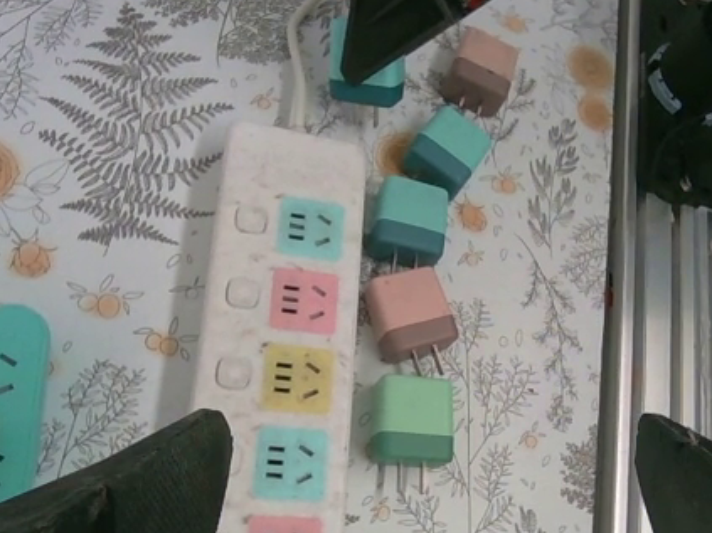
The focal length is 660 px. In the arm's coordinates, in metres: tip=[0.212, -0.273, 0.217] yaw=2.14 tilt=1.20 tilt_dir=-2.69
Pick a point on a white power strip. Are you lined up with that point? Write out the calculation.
White power strip: pixel (271, 426)
Going straight down, the gripper lands at: (323, 492)
Offset right in the image ≈ -0.026 m
Offset up in the image ≈ 0.030 m
Image right, in the arm's axes = (cos(yaw), sin(yaw)) = (cos(2.14), sin(2.14)) = (-0.539, 0.842)
Image up, in the arm's axes = (-sin(yaw), cos(yaw)) = (-0.842, -0.539)
Move = offset right · image right + offset up · image up = -0.026 · (-0.539, 0.842) + 0.030 · (-0.842, -0.539) = (-0.011, -0.038) m
Target = tip + move = (0.212, -0.273) + (-0.011, -0.038) = (0.201, -0.311) m
Distance to move = √((-0.011)² + (-0.038)²) = 0.040 m
Lined up (within 0.02 m)? 0.040 ≥ 0.02, so no
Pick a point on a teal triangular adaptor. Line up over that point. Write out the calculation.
Teal triangular adaptor: pixel (17, 352)
Going straight down, the gripper lands at: (323, 492)
Offset right in the image ≈ -0.139 m
Offset up in the image ≈ 0.055 m
Image right, in the arm's axes = (cos(yaw), sin(yaw)) = (cos(2.14), sin(2.14)) = (-0.539, 0.842)
Image up, in the arm's axes = (-sin(yaw), cos(yaw)) = (-0.842, -0.539)
Move = offset right · image right + offset up · image up = -0.139 · (-0.539, 0.842) + 0.055 · (-0.842, -0.539) = (0.029, -0.147) m
Target = tip + move = (0.212, -0.273) + (0.029, -0.147) = (0.241, -0.420) m
Distance to move = √(0.029² + (-0.147)²) = 0.150 m
Lined up before the move (within 0.02 m)? 0.150 ≥ 0.02, so no
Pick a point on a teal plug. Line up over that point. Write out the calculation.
Teal plug: pixel (372, 94)
Going straight down, the gripper lands at: (323, 492)
Offset right in the image ≈ 0.018 m
Offset up in the image ≈ 0.236 m
Image right, in the arm's axes = (cos(yaw), sin(yaw)) = (cos(2.14), sin(2.14)) = (-0.539, 0.842)
Image up, in the arm's axes = (-sin(yaw), cos(yaw)) = (-0.842, -0.539)
Move = offset right · image right + offset up · image up = 0.018 · (-0.539, 0.842) + 0.236 · (-0.842, -0.539) = (-0.208, -0.112) m
Target = tip + move = (0.212, -0.273) + (-0.208, -0.112) = (0.004, -0.385) m
Distance to move = √((-0.208)² + (-0.112)²) = 0.236 m
Lined up before the move (within 0.02 m)? 0.236 ≥ 0.02, so no
